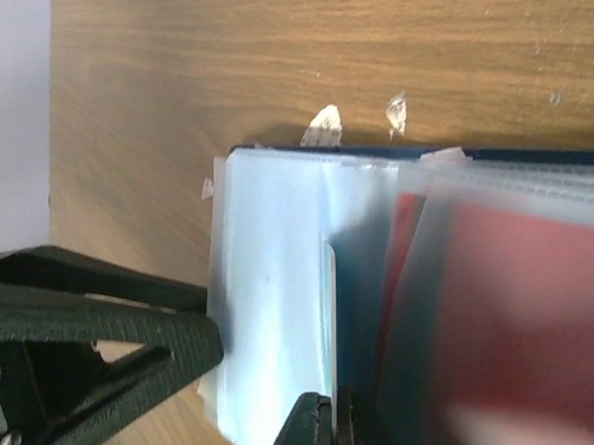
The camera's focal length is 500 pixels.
Along the optical axis, the spot at pixel [27, 117] is offset behind the spot at pixel [121, 137] by 21.1 cm.
Checking the spot at pixel [24, 305] against the spot at pixel [106, 136], the one with less depth is the spot at pixel [24, 305].
Looking at the spot at pixel [332, 191] and the spot at pixel [230, 384], the camera sits closer to the spot at pixel [332, 191].
